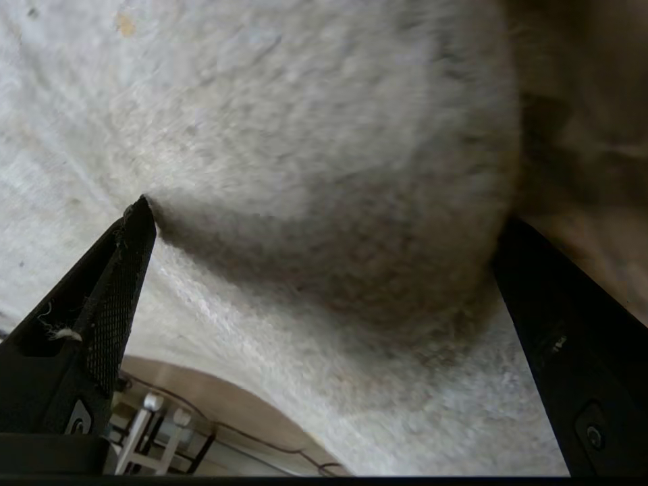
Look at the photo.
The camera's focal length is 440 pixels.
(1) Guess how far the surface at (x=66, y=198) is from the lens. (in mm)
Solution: 219
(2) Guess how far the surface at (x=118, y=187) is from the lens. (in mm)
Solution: 163
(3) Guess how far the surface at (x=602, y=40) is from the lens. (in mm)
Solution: 86
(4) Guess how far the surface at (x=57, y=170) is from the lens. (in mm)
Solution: 195
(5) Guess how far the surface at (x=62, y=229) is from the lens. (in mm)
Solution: 260
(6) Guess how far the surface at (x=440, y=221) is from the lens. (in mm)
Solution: 119
